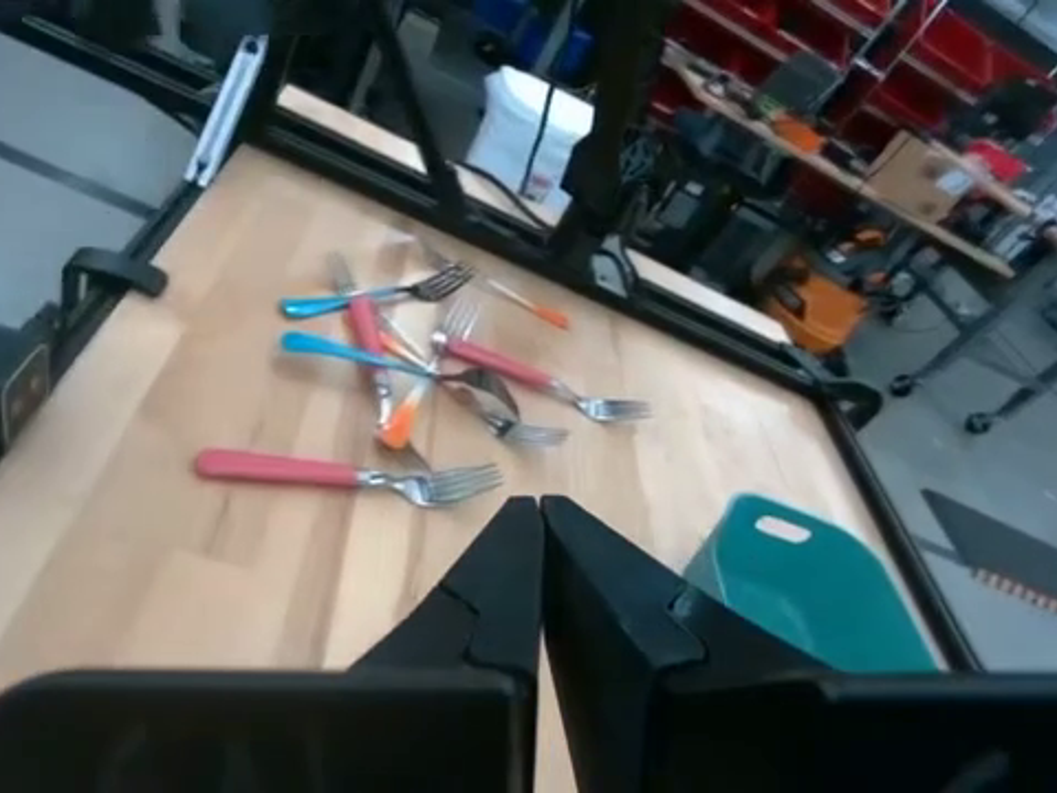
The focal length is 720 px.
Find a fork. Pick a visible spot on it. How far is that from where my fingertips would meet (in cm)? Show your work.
Where the fingertips would meet: pixel (538, 519), depth ≈ 10.9 cm
Fork: pixel (441, 487), depth ≈ 48.2 cm
Ahead = object depth - fingertip depth = 48.2 - 10.9 = 37.3 cm
Right of the fingertips ≈ -2.9 cm
Down from the fingertips ≈ 4.2 cm
Total distance = √(ahead² + right² + down²) = √(37.3² + (-2.9)² + 4.2²) = 37.6 cm
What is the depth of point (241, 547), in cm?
38.5
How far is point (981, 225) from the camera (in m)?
3.304
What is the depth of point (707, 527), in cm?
59.2
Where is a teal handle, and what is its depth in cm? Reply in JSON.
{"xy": [298, 342], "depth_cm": 50.1}
